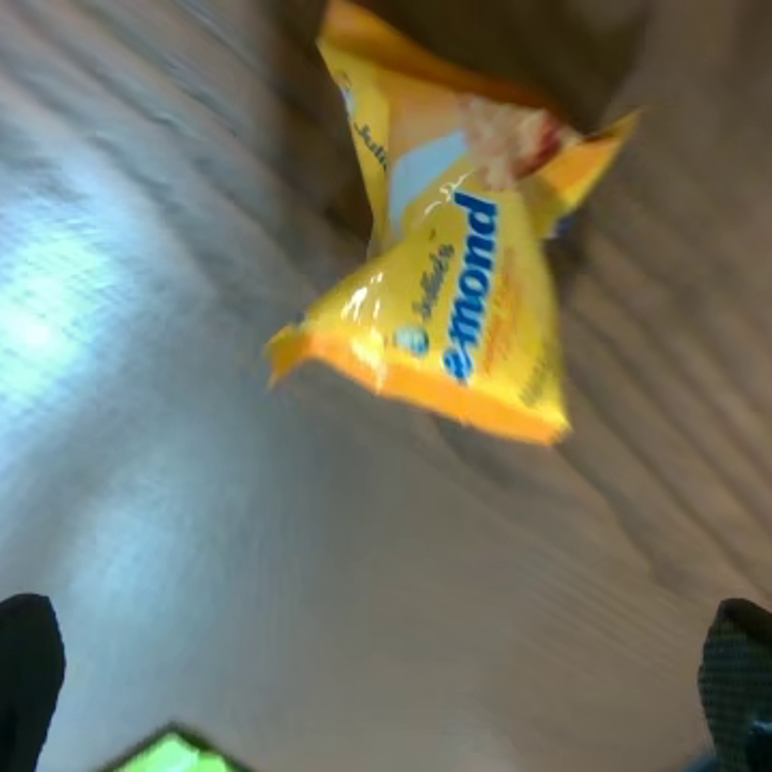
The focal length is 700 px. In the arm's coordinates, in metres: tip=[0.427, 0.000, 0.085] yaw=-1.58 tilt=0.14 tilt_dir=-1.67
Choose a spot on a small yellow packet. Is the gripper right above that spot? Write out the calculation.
Small yellow packet: at (436, 324)
Spot straight below the gripper: (324, 363)
Offset right in the picture: about 0.018 m
Offset up in the picture: about 0.025 m
Picture right, in the arm's axes = (cos(yaw), sin(yaw)) = (cos(-1.58), sin(-1.58)) = (-0.009, -1.000)
Picture up, in the arm's axes = (-sin(yaw), cos(yaw)) = (1.000, -0.009)
Move = offset right * picture right + offset up * picture up = 0.018 * (-0.009, -1.000) + 0.025 * (1.000, -0.009) = (0.025, -0.018) m
Target = tip + move = (0.427, 0.000) + (0.025, -0.018) = (0.452, -0.018) m
Distance to move = sqrt(0.025^2 + (-0.018)^2) = 0.031 m
Lined up (within 0.02 m)? 0.031 >= 0.02, so no
